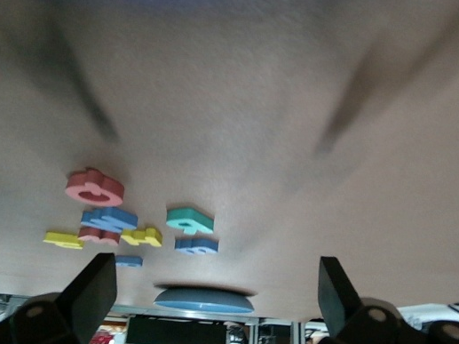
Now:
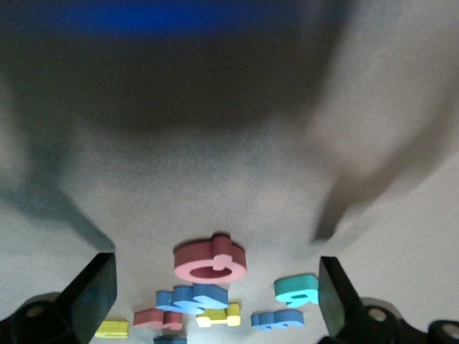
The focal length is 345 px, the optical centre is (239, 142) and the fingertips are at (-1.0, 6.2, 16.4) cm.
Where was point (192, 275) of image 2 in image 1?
[80, 196]
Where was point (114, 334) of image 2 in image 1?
[70, 244]
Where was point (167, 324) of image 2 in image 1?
[103, 240]
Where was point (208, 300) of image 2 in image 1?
[115, 220]
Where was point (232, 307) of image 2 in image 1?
[148, 229]
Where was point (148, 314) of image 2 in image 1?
[87, 229]
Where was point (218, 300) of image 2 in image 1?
[126, 222]
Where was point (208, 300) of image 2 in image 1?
[115, 221]
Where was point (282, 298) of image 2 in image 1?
[171, 224]
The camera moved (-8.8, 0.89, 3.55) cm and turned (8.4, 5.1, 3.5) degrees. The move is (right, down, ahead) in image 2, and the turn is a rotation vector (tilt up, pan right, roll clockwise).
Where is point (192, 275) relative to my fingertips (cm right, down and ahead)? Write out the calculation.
Same point in image 1: (80, 196)
Lens distortion: small
Corrected for the turn = (80, 196) rotated by (-8.4, -5.1, -3.5) degrees = (40, 265)
Parallax in x = 40 - 192 = -152 px
Pixels from centre = 40 - 239 = -199 px
Depth = (focal length * move right - pixels from centre * move ahead) / parallax = (345 * (-8.8) - (-199) * 3.55) / (-152) = (-3036 - (-706.45)) / (-152) = -2329.55 / (-152) = 15.3 cm
Right of the camera = (x - centre x) * depth / focal length = (192 - 239) * 15.3 / 345 = -2.1 cm
Down from the camera = (y - centre y) * depth / focal length = (275 - 142) * 15.3 / 345 = 5.9 cm
From the fingertips = (right, down, depth) - fingertips = (-2.1, 5.9, 15.3) - (-1.0, 6.2, 16.4) = (-1.1, -0.3, -1.1) cm
Between the fingers? yes
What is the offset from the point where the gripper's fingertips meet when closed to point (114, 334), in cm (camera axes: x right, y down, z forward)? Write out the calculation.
Same point in image 1: (70, 244)
Lens distortion: small
Corrected for the turn = (70, 244) rotated by (-8.4, -5.1, -3.5) degrees = (27, 322)
Parallax in x = 27 - 114 = -87 px
Pixels from centre = 27 - 239 = -212 px
Depth = (focal length * move right - pixels from centre * move ahead) / parallax = (345 * (-8.8) - (-212) * 3.55) / (-87) = (-3036 - (-752.6)) / (-87) = -2283.4 / (-87) = 26.2 cm
Right of the camera ≈ -9.6 cm
Down from the camera ≈ 14.7 cm
From the fingertips = (right, down, depth) - fingertips = (-9.6, 14.7, 26.2) - (-1.0, 6.2, 16.4) = (-8.6, 8.5, 9.8) cm
Between the fingers? no
